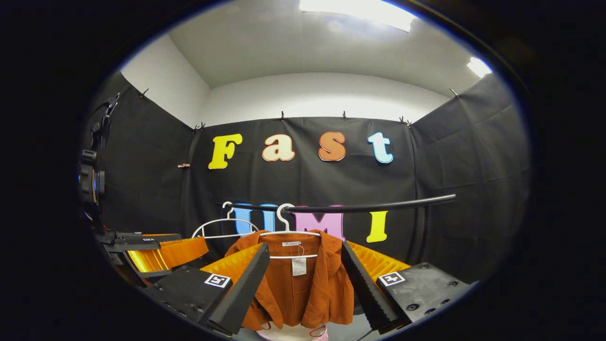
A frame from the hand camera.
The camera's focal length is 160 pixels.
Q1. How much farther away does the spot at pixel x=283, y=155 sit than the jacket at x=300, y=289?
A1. 62.6 cm

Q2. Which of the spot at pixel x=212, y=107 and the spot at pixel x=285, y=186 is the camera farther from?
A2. The spot at pixel x=212, y=107

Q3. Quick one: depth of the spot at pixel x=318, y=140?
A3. 102.4 cm

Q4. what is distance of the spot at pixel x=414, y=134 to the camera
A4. 99.9 cm

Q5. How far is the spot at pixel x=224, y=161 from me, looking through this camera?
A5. 97.4 cm

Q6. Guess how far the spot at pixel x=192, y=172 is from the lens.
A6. 94.9 cm

